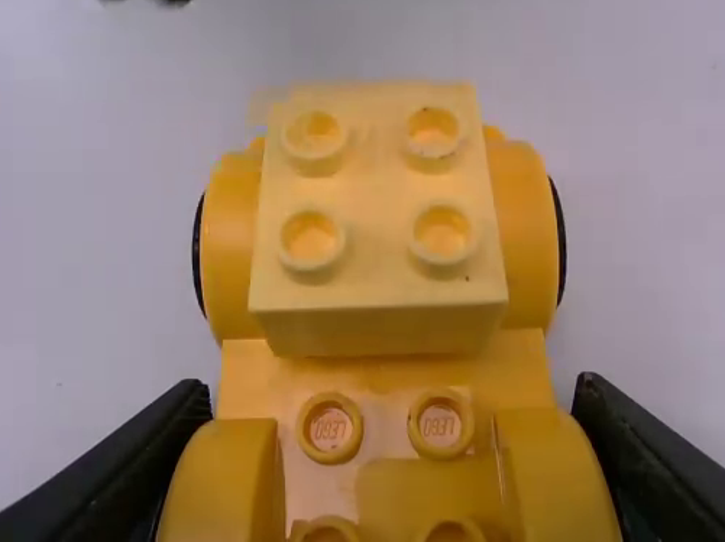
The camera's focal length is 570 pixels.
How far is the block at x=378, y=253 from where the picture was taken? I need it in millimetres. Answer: 74 millimetres from the camera.
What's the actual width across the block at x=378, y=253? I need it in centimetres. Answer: Maybe 3.2 centimetres.
